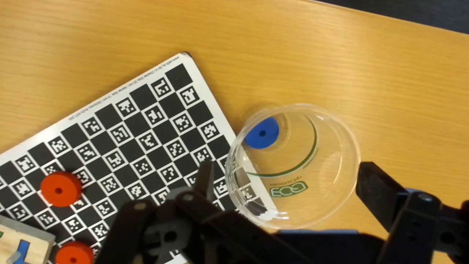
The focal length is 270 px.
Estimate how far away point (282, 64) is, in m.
0.269
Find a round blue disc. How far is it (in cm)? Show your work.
Position in the image: (262, 135)
Edges: (250, 146), (277, 123)
Apparent span = √((277 − 250)² + (146 − 123)²) = 35 px
True span ≈ 3.4 cm
Distance from the camera = focal length × true span ÷ apparent span = 270 × 3.4 ÷ 35 = 26.2 cm
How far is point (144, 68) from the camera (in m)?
0.261
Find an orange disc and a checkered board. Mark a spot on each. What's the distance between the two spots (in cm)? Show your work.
Orange disc: pixel (61, 184), depth ≈ 26.7 cm
Checkered board: pixel (134, 142), depth ≈ 27.1 cm
Gap across the image ≈ 8.3 cm
Depth gap = 27.1 − 26.7 = 0.4 cm
Total distance = √(gap across the image² + depth gap²) = √(8.3² + 0.4²) = 8.3 cm
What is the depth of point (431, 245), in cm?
8.2
